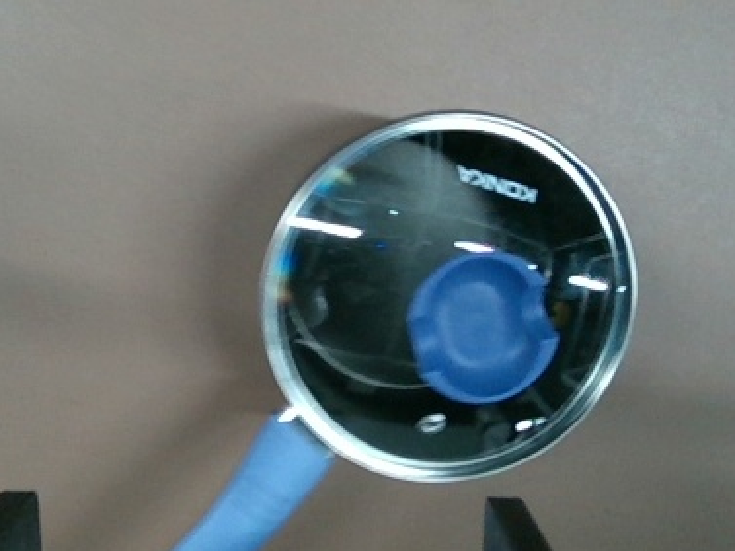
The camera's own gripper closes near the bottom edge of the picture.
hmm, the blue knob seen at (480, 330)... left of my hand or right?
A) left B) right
B) right
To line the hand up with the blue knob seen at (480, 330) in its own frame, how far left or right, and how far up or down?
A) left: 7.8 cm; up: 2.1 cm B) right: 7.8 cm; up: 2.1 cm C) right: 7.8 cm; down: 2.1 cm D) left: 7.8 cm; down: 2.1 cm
B) right: 7.8 cm; up: 2.1 cm
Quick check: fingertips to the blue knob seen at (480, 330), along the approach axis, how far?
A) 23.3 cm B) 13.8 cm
B) 13.8 cm
